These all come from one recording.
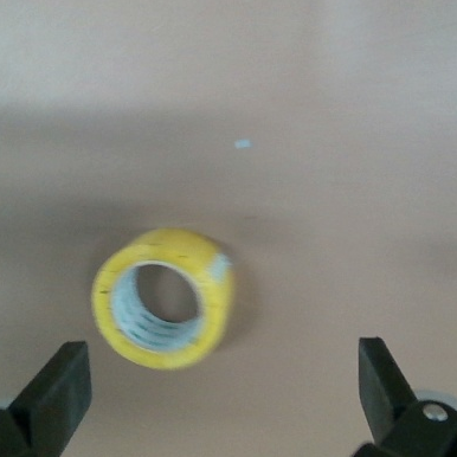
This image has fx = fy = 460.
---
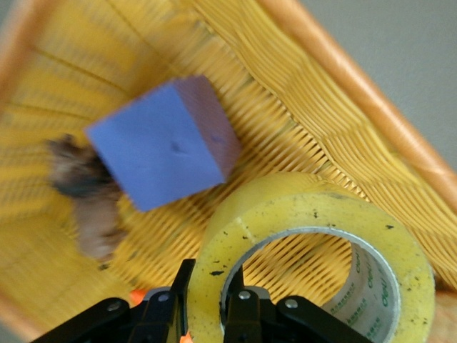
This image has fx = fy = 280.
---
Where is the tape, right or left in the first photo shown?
Left
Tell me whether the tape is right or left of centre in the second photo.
Right
